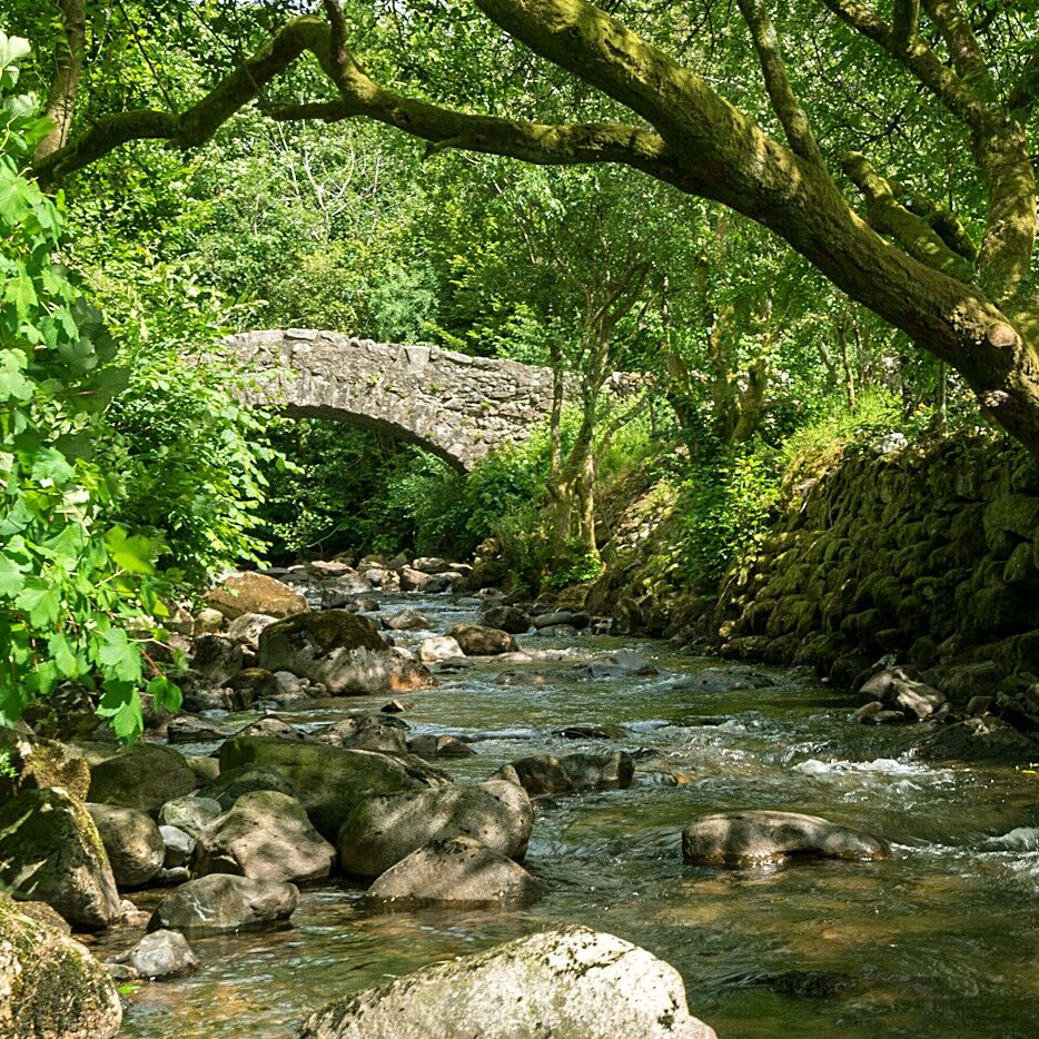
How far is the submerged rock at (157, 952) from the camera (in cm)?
475.0
